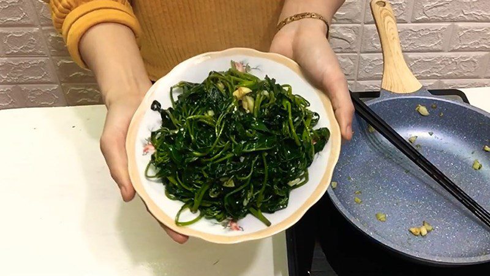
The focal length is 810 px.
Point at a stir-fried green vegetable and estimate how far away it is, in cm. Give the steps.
Position in the image: (234, 146)
Edge pixels: (148, 165), (326, 128)
Size in the image = √((326 - 148)² + (165 - 128)²) = 182 px
True size ≈ 19.5 cm
Distance from the camera = focal length · true size / size in the image = 810 · 19.5 / 182 = 86.8 cm
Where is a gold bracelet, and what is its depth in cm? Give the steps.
Position in the image: (302, 17)
Edge pixels: (277, 24), (325, 19)
Size in the image = √((325 - 277)² + (24 - 19)²) = 48 px
True size ≈ 5.9 cm
Distance from the camera = focal length · true size / size in the image = 810 · 5.9 / 48 = 99.6 cm
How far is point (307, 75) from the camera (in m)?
0.914
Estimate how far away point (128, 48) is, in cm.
96.0
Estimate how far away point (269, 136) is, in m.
0.872
